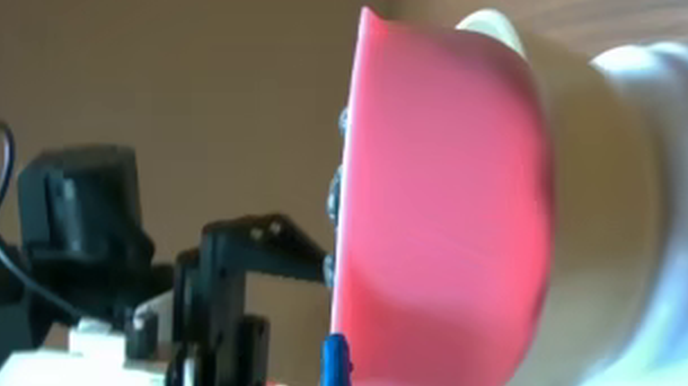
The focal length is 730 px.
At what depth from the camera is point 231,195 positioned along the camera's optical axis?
1.054 m

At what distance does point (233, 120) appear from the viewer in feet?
3.395

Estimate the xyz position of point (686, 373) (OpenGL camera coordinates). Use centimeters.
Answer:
(12.2, -6.4, -25.9)

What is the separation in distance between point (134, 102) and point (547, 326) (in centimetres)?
87.9

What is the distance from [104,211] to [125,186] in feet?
0.064

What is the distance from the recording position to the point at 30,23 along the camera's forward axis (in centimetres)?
99.3

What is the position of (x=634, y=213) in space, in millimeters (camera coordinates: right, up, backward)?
(99, -7, -248)

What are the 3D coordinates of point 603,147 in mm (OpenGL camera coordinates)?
(87, 15, -246)

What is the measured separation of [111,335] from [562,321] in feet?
0.758

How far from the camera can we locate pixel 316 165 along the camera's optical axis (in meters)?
1.059

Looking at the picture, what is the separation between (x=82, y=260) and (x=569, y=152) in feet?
1.065

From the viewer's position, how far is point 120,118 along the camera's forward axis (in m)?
1.025

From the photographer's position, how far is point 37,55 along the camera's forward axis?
100.2 cm

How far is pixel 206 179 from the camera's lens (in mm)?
1047

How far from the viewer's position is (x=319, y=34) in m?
1.022

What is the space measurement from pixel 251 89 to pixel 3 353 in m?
0.629

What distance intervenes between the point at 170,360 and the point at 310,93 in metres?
0.696

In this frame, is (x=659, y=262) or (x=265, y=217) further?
(x=265, y=217)

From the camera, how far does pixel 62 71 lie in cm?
100.8
